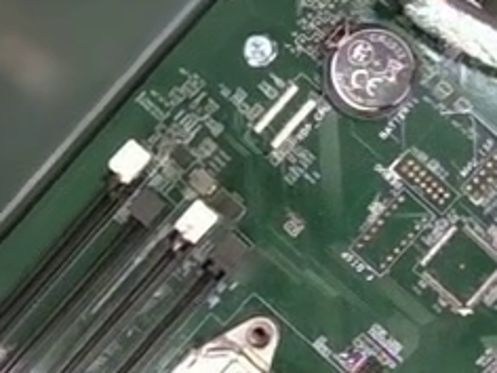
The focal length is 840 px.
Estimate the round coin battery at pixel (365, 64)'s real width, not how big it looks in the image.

0.8 in.

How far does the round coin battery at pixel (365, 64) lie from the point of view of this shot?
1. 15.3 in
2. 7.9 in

2

